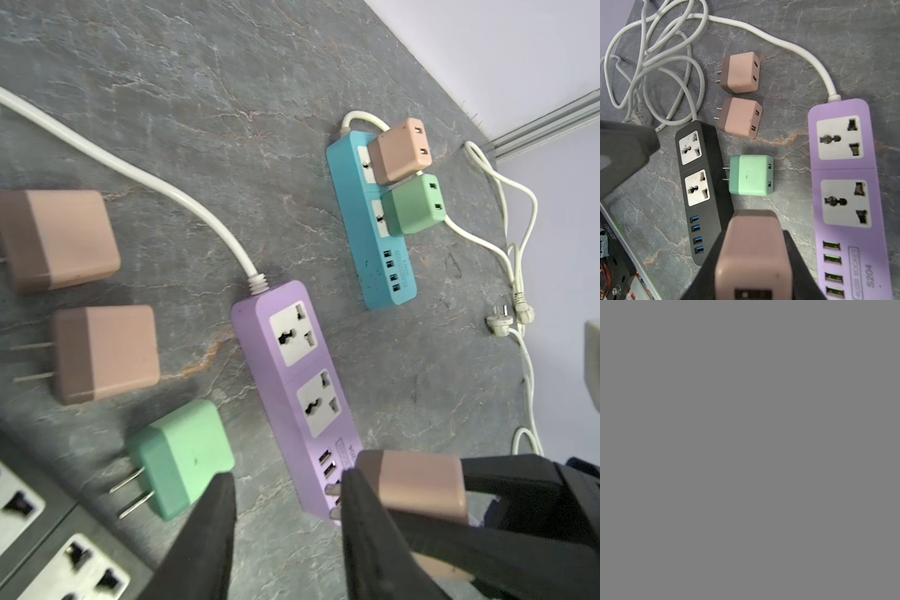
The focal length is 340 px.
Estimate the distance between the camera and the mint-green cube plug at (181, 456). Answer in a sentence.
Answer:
The mint-green cube plug at (181, 456) is at a depth of 0.178 metres.
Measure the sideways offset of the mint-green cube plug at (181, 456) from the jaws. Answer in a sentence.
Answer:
Compared with the fingertips, the mint-green cube plug at (181, 456) sits off to the side by 0.051 metres to the left.
